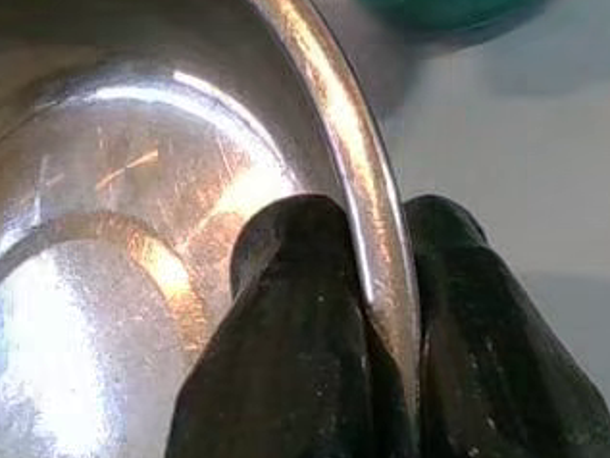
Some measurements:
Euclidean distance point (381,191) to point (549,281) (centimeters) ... 9.3
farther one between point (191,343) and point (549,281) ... point (549,281)
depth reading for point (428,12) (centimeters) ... 21.8
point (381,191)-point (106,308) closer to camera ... point (381,191)
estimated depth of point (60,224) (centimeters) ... 15.3
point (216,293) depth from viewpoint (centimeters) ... 12.5
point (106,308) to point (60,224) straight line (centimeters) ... 2.4
